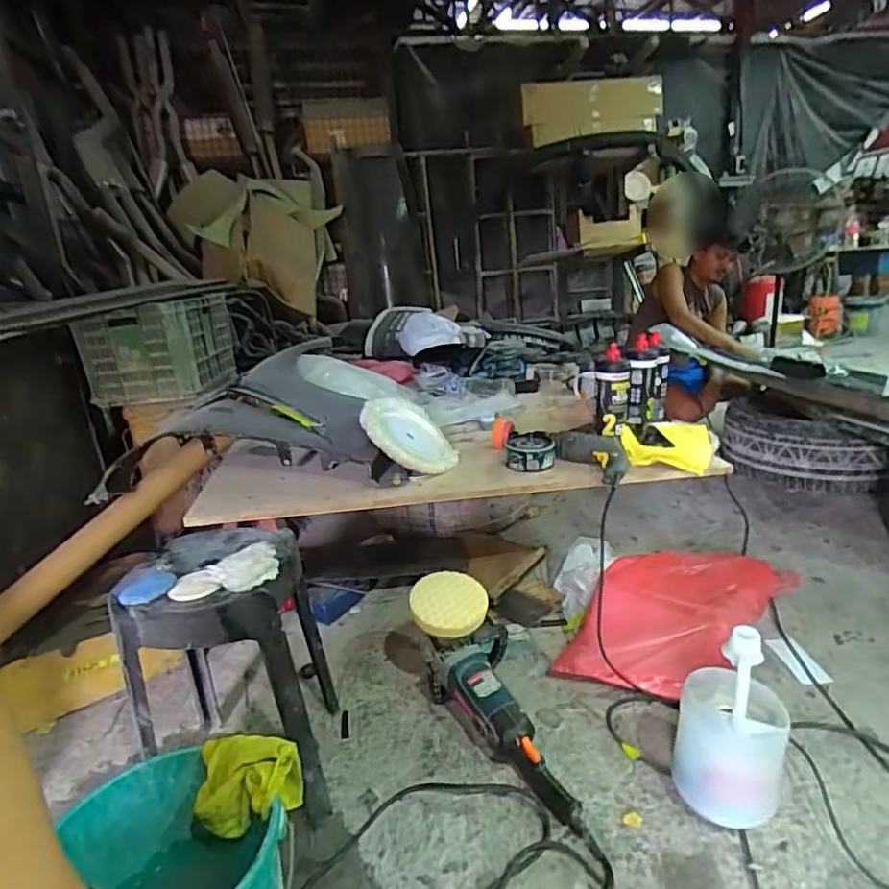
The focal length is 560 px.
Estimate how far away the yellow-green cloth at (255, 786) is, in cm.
73.7
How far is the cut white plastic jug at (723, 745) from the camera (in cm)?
87.2
